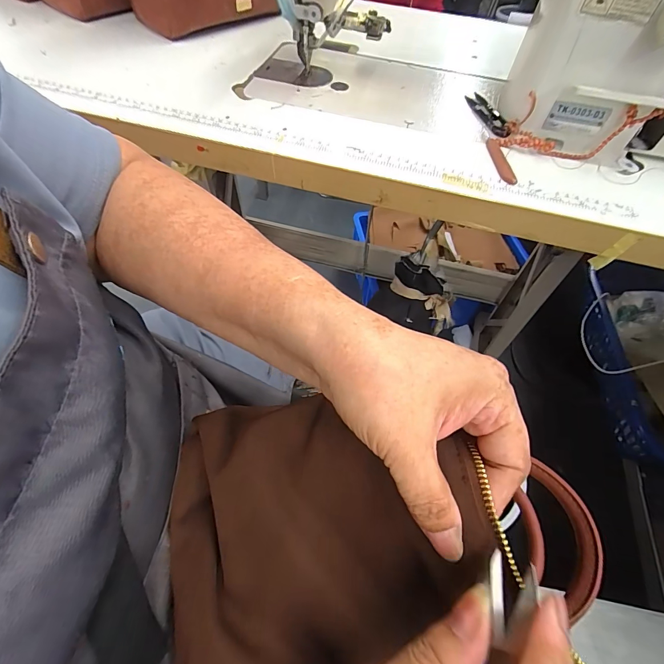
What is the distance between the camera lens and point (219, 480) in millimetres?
224

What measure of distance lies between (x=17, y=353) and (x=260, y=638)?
0.628ft

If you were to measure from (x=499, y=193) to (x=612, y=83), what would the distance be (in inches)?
6.00

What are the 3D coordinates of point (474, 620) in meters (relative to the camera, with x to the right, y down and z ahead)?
(0.055, 0.111, 0.137)

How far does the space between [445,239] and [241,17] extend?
0.712 metres

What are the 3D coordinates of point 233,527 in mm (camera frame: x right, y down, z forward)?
(-59, 117, 214)

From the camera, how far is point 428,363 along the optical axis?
15.9 centimetres

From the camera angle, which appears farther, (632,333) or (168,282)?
(632,333)

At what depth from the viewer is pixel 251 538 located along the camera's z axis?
209 millimetres

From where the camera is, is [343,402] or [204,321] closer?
[343,402]

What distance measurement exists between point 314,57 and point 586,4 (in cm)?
32.0

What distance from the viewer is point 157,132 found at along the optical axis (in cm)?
39.4

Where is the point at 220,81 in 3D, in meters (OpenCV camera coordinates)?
(-0.143, -0.322, 0.460)

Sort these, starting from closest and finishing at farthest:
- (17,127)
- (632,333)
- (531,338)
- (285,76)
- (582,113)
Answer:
(17,127), (582,113), (285,76), (632,333), (531,338)

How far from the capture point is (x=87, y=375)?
0.170 meters

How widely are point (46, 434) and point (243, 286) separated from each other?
0.106m

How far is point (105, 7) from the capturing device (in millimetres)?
518

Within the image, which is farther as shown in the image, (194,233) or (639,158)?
(639,158)

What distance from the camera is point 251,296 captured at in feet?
0.606

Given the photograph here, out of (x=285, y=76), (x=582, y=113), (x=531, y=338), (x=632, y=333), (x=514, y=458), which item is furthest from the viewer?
(x=531, y=338)

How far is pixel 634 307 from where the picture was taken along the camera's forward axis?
72.0cm

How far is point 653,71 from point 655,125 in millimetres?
71

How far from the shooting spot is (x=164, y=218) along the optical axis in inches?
8.49
